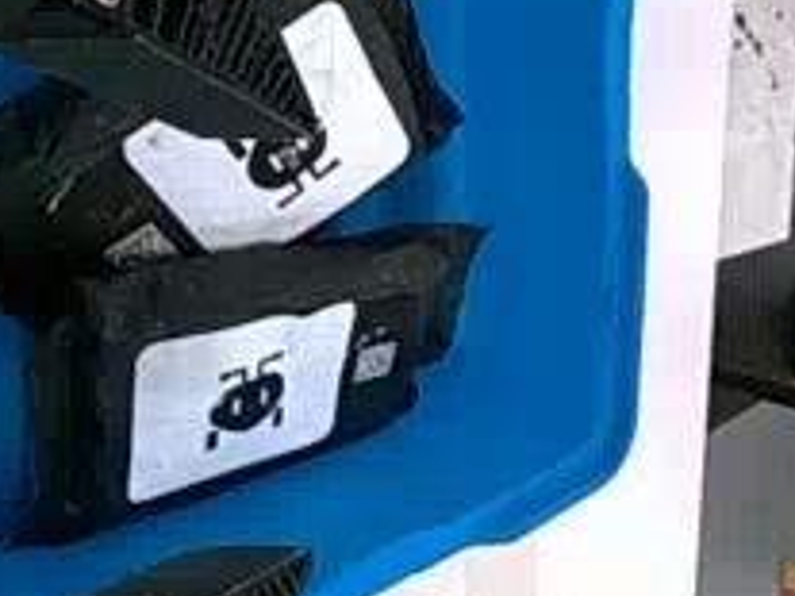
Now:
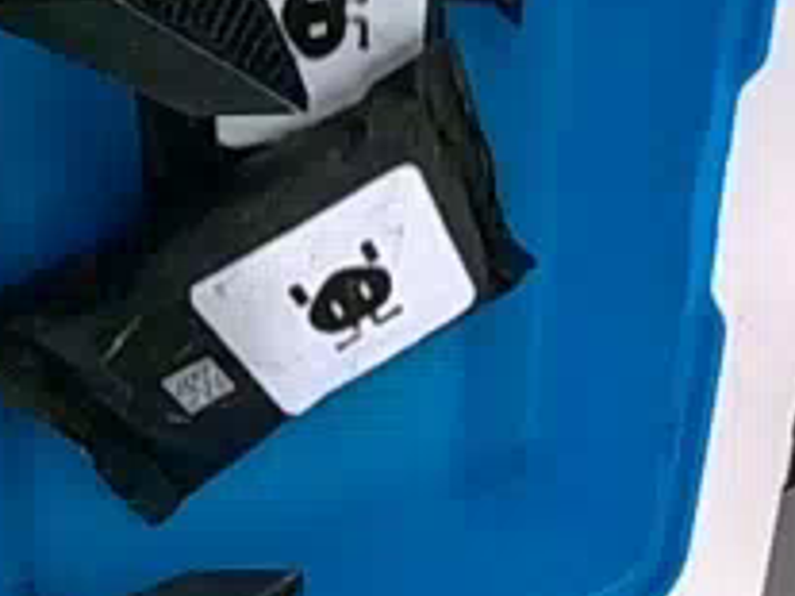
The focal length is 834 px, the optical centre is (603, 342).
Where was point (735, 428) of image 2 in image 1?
[659, 326]
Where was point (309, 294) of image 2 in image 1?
[241, 157]
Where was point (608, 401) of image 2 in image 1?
[542, 282]
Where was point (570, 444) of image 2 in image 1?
[508, 332]
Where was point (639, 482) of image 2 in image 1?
[582, 356]
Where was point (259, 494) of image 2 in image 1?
hidden
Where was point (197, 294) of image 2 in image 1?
[127, 155]
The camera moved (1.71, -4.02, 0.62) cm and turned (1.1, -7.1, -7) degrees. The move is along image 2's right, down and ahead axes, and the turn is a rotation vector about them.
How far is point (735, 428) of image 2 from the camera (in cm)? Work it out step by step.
Match in image 1: (659, 326)
Lens distortion: small
With the camera's turn undone = (659, 326) rotated by (-1.1, 7.1, 7) degrees = (765, 355)
Shift in y = 355 - 428 = -73 px
Pixels from centre = 355 - 342 = 13 px
Depth = (focal length · move down - pixels from centre · move ahead) / shift = (834 · (-4.02) - 13 · 0.62) / (-73) = (-3352.68 - 8.06) / (-73) = -3360.74 / (-73) = 46.0 cm
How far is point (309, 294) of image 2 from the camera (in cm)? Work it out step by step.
Match in image 1: (241, 157)
Lens distortion: small
With the camera's turn undone = (241, 157) rotated by (-1.1, 7.1, 7) degrees = (382, 147)
Shift in y = 147 - 294 = -147 px
Pixels from centre = 147 - 342 = -195 px
Depth = (focal length · move down - pixels from centre · move ahead) / shift = (834 · (-4.02) - (-195) · 0.62) / (-147) = (-3352.68 - (-120.9)) / (-147) = -3231.78 / (-147) = 22.0 cm
